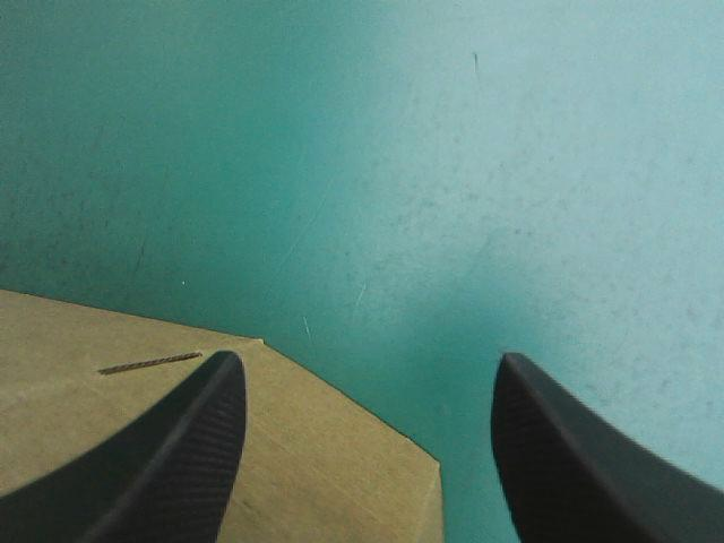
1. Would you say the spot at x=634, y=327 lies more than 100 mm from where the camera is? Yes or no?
yes
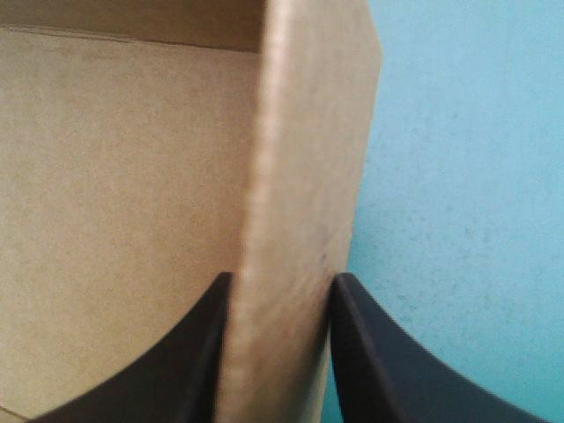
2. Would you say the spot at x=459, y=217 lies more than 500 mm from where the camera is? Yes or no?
no
